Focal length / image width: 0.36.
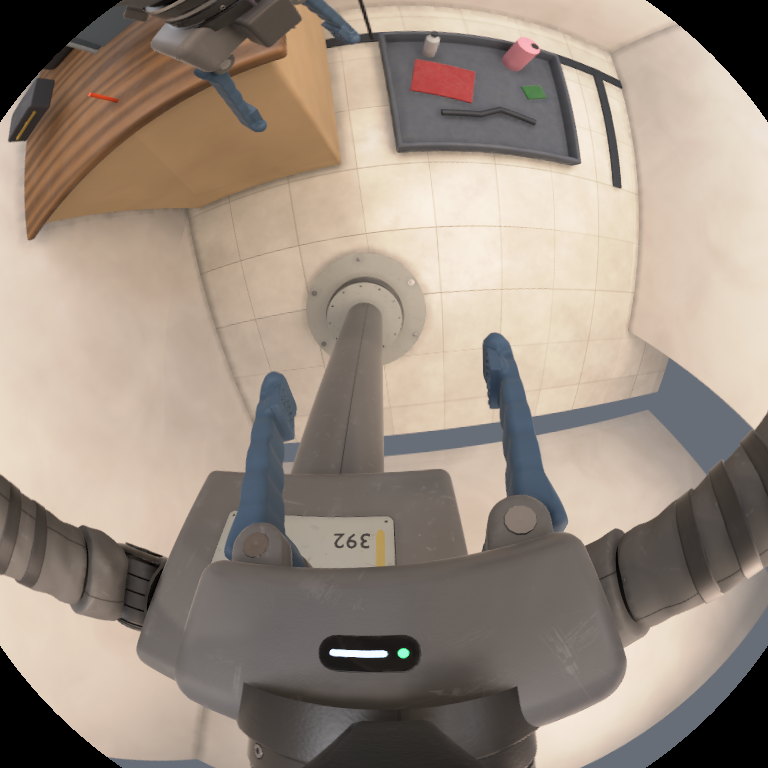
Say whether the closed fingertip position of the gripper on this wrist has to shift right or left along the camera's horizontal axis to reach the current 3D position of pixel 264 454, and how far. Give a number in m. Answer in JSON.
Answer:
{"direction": "left", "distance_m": 0.052}

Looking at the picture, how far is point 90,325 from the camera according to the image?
1.677ft

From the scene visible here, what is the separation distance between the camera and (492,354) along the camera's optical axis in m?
0.145

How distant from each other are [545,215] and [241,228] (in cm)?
140.8

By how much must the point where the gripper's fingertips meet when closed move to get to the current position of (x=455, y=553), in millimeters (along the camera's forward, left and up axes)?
(35, -63, -157)

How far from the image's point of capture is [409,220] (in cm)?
104.4

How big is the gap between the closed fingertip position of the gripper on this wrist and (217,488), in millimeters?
267

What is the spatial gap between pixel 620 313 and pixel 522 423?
5.955 ft

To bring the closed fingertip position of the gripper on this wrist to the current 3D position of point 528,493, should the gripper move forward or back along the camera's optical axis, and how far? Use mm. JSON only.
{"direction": "back", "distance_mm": 105}

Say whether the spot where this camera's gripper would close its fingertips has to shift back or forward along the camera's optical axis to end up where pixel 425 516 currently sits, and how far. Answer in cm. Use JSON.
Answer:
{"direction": "forward", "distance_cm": 7.3}

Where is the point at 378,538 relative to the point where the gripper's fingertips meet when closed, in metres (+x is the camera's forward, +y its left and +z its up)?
(0.054, 0.005, -0.149)

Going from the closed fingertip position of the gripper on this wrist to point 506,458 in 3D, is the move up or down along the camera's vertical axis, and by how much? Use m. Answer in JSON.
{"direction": "down", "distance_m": 0.038}

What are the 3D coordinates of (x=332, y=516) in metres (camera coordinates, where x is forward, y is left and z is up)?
(0.256, 0.052, -0.133)

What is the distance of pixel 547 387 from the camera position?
58.03 inches

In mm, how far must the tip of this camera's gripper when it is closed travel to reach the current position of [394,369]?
1236

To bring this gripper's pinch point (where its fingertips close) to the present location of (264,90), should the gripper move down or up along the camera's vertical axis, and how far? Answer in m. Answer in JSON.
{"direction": "up", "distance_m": 0.522}

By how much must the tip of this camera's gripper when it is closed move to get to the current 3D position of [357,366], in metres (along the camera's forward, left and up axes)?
(0.432, 0.058, 0.031)

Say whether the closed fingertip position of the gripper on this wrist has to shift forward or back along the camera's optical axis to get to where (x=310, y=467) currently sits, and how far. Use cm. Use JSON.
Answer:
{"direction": "forward", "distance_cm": 18.1}

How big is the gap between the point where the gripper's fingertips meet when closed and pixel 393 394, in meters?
1.311

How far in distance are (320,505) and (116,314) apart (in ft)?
3.237
